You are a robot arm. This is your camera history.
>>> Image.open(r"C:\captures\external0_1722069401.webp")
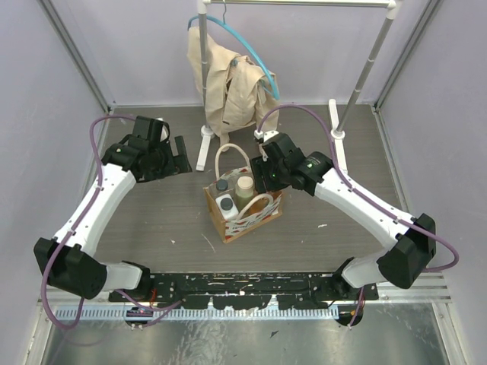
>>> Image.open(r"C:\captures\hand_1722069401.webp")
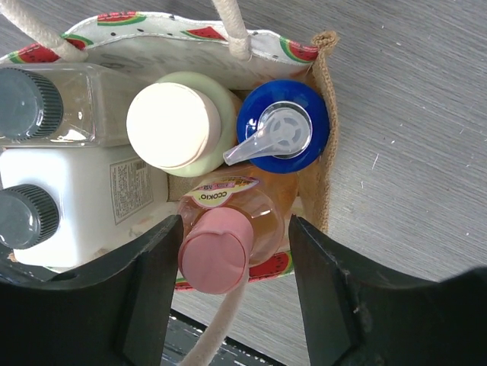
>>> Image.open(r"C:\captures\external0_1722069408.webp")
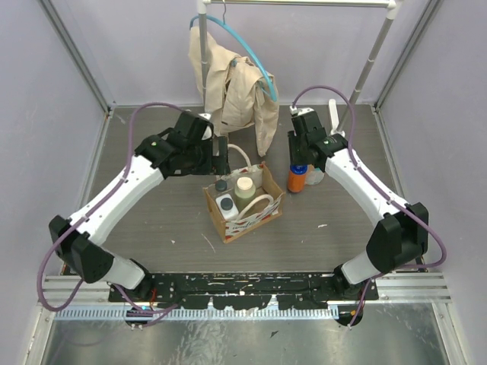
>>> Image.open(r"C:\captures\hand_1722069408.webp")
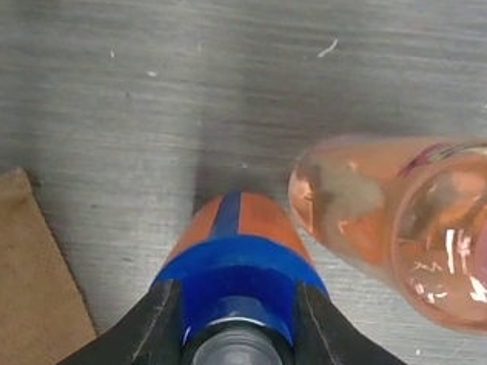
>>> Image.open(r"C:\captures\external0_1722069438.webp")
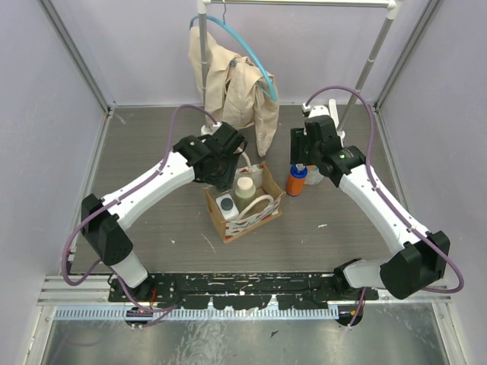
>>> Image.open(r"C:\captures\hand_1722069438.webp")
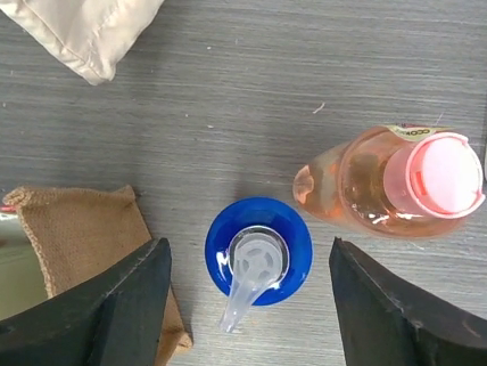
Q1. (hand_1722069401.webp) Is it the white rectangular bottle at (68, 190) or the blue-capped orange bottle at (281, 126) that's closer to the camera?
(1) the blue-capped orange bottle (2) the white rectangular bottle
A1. 1

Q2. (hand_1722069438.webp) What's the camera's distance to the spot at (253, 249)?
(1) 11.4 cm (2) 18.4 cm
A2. 2

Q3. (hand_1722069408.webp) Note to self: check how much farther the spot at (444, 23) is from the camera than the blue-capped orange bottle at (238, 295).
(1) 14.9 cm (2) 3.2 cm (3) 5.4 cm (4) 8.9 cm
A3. 1

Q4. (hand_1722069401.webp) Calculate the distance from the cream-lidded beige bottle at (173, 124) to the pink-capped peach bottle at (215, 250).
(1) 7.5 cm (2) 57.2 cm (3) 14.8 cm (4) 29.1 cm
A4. 1

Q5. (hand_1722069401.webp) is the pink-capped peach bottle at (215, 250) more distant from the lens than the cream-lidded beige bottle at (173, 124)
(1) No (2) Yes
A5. 1

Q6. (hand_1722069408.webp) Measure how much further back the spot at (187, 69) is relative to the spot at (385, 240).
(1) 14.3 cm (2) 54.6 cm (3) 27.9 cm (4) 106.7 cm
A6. 1

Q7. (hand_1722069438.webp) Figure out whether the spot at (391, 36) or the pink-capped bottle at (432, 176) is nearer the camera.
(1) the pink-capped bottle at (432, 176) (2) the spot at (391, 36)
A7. 1

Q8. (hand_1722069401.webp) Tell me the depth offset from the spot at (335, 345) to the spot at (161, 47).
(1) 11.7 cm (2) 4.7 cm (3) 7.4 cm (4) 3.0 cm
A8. 1

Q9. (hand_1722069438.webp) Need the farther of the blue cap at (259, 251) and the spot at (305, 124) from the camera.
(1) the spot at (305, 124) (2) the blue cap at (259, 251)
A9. 1

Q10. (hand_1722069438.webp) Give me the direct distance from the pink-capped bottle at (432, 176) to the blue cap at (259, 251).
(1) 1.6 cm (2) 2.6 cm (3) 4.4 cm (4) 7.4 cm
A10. 4

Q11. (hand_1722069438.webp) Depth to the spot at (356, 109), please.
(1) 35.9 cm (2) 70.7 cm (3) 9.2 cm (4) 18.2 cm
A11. 1

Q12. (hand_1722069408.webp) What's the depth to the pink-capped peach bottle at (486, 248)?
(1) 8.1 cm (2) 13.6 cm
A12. 2

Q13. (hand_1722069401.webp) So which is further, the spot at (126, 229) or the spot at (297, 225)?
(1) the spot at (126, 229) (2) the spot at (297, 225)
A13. 1

